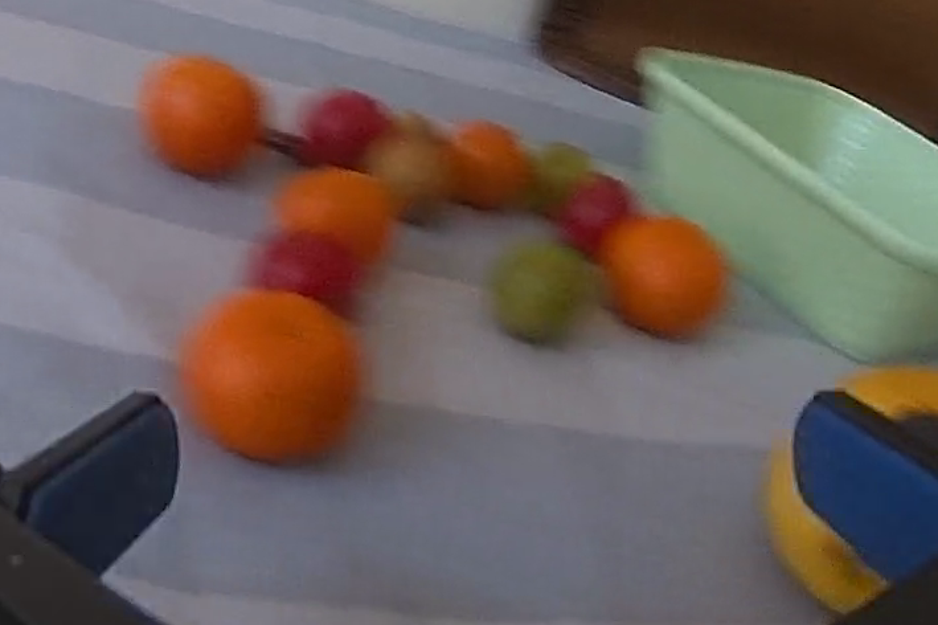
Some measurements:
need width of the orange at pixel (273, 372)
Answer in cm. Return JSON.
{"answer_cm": 3.9}

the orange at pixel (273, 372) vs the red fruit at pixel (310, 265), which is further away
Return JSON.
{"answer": "red fruit"}

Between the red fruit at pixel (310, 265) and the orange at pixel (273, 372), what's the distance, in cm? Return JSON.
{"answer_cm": 4.7}

